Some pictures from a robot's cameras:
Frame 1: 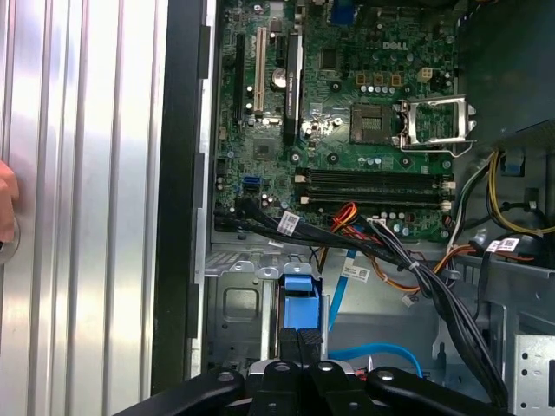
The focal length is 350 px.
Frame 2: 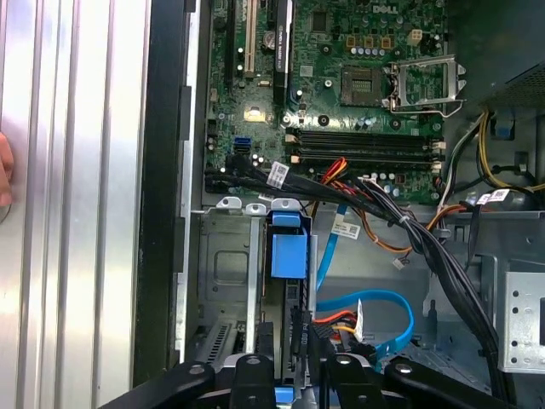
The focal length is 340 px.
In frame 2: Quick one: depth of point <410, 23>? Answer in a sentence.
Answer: Point <410, 23> sits about 35.2 cm away.
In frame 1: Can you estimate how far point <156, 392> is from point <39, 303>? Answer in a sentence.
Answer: It's about 25.7 cm.
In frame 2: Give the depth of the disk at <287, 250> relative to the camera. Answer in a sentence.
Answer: It's roughly 20.5 cm from the lens.
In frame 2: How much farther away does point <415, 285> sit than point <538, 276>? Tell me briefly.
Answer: 15.9 cm behind.
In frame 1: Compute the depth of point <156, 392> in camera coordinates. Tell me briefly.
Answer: Around 19.2 cm.
